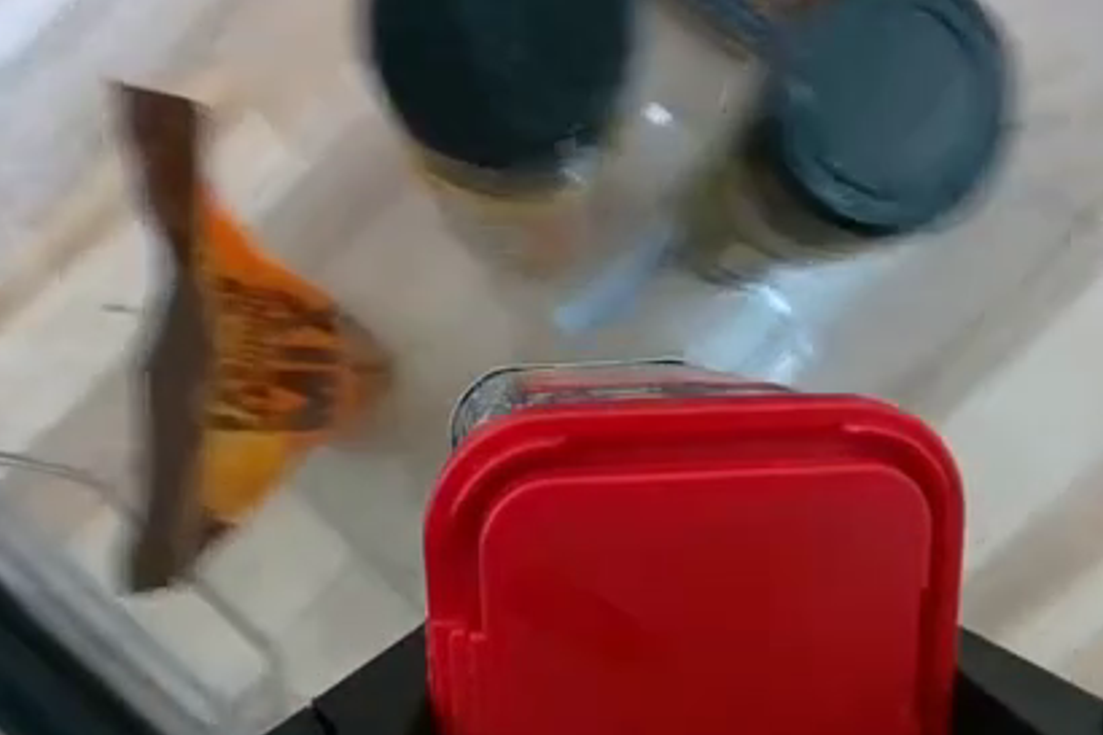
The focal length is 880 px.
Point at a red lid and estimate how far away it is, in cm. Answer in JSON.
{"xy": [695, 550], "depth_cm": 7.0}
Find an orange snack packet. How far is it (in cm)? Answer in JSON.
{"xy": [264, 364], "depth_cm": 17.8}
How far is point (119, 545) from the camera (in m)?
0.255
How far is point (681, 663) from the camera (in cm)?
7.2
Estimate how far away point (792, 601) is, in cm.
7.2
